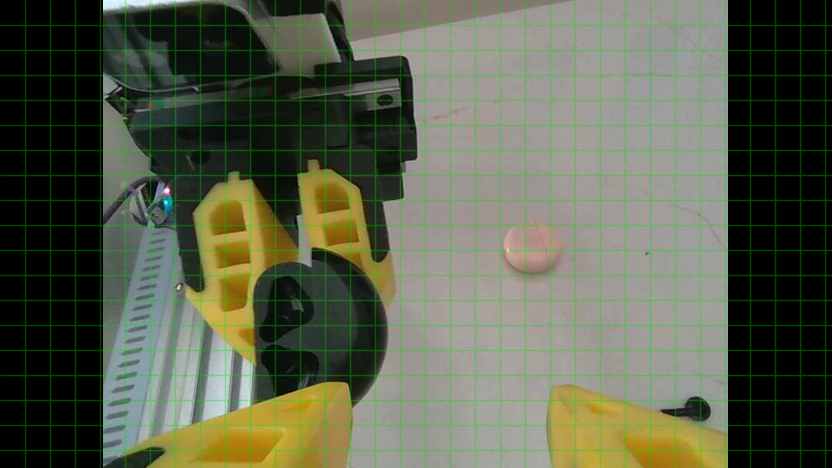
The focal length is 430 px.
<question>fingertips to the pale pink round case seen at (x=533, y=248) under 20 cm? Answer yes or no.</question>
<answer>No</answer>
